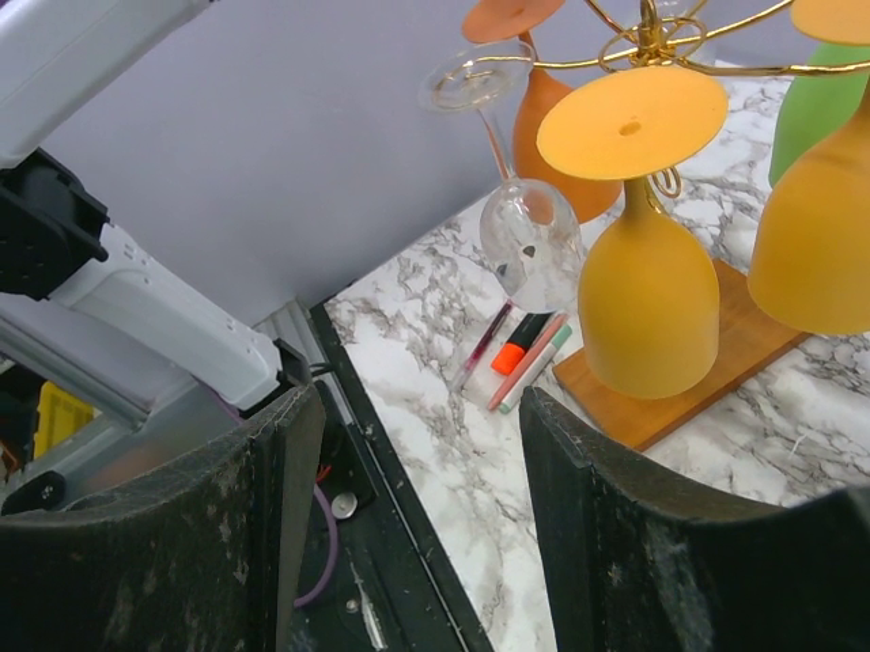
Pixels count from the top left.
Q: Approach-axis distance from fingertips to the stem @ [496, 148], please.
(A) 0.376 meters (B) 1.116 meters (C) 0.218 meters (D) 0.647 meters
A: (C)
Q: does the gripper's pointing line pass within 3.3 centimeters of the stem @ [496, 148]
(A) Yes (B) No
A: (B)
